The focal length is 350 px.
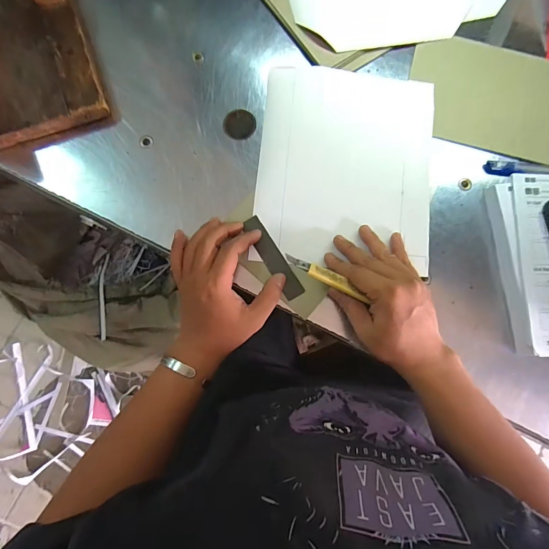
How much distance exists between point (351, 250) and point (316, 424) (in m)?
0.201

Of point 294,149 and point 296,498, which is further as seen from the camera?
point 294,149

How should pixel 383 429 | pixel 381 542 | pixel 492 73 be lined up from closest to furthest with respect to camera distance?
pixel 381 542
pixel 383 429
pixel 492 73

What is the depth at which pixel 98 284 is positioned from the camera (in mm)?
903

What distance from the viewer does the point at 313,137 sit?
445 millimetres

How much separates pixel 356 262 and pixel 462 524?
256 millimetres

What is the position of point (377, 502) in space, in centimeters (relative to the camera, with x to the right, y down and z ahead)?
(6.1, 13.5, 20.8)

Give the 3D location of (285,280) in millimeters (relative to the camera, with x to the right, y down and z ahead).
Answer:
(13, 6, 413)

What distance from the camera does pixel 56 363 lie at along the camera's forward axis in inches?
44.81

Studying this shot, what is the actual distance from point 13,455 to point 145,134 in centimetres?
116.8

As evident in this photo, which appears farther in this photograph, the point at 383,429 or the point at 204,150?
the point at 204,150

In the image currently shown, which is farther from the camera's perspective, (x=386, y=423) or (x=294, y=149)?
(x=294, y=149)

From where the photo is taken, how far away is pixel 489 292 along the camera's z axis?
42.8 cm

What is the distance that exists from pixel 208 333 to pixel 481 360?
319mm

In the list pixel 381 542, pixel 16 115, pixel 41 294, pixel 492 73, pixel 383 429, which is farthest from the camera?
pixel 41 294

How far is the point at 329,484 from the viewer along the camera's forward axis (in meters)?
0.215

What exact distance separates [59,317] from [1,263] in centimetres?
17.1

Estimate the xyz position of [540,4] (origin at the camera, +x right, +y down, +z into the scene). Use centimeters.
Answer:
(36.2, -36.7, 47.6)

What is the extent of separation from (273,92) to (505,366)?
0.438m

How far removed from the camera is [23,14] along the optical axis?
0.417 metres

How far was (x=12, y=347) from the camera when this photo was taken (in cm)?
112.5

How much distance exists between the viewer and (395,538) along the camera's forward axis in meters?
0.184

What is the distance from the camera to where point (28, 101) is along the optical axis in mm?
410
